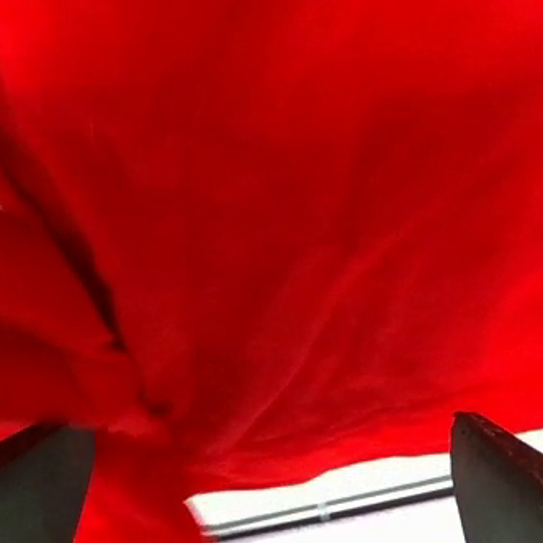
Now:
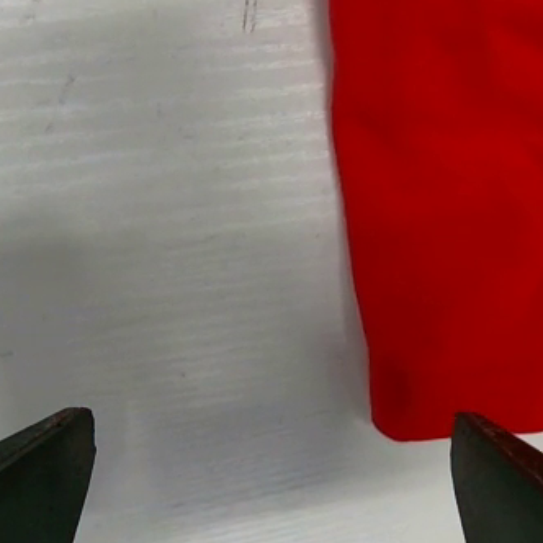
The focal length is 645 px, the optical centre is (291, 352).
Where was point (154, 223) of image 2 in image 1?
out of view
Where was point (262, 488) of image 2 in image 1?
out of view
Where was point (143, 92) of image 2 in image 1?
out of view
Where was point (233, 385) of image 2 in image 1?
out of view
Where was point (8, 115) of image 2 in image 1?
out of view
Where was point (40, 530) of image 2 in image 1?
on the gripper
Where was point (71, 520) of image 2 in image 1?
on the gripper
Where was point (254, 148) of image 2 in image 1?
out of view
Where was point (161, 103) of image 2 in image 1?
out of view
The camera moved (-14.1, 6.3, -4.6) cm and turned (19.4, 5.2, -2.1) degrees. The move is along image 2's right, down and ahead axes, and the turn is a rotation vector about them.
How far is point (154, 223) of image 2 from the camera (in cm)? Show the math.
Match in image 1: out of view, so can't triangulate
Depth: about 15.0 cm
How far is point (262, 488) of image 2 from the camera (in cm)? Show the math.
Match in image 1: out of view, so can't triangulate
Depth: about 20.7 cm
